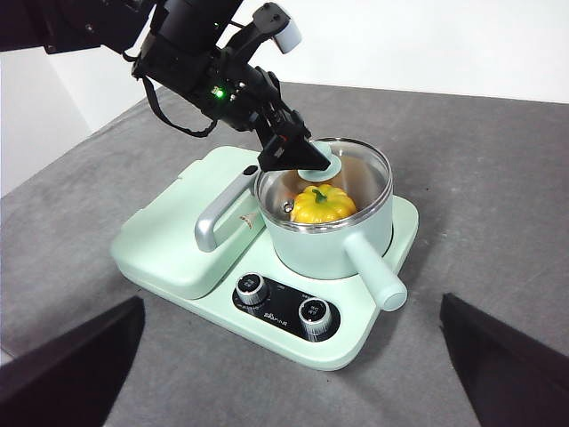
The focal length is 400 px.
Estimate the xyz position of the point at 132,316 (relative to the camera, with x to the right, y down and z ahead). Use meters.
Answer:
(-0.045, 0.030, 0.115)

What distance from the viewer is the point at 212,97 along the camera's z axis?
376 mm

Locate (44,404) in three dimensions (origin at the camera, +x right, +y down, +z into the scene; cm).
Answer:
(-5.0, 3.9, 8.1)

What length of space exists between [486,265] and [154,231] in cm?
43.2

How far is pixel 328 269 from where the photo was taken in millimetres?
450

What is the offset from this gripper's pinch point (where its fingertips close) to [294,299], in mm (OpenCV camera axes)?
(2, 69, 330)

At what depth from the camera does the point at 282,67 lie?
0.984 meters

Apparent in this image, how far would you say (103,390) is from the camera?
3.98 inches

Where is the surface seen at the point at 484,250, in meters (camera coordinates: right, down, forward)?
(0.249, 0.049, 0.520)

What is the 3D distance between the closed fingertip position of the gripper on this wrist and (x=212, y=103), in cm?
29.9

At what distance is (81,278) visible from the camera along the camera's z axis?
2.053ft

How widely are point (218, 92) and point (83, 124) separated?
143.5cm

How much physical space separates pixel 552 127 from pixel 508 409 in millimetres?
718

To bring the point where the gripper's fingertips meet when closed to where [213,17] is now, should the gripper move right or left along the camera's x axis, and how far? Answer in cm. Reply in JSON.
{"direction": "left", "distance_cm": 6.5}

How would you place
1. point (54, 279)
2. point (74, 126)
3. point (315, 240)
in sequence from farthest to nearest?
point (74, 126)
point (54, 279)
point (315, 240)

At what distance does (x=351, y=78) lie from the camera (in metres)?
0.907

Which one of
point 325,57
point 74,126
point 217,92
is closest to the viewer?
point 217,92

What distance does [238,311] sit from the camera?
1.500 ft

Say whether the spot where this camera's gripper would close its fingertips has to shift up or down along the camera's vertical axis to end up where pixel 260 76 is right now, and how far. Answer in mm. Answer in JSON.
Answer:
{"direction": "up", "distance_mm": 162}

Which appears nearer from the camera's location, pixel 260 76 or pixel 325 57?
pixel 260 76

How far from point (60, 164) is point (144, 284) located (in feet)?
1.748

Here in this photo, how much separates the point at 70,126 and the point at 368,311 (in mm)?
1509

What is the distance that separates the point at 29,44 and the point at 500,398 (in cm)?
38.8

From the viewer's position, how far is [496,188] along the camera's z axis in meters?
0.595

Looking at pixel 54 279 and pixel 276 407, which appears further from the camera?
pixel 54 279

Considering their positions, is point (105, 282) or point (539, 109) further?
point (539, 109)

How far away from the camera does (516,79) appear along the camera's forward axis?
0.728 meters
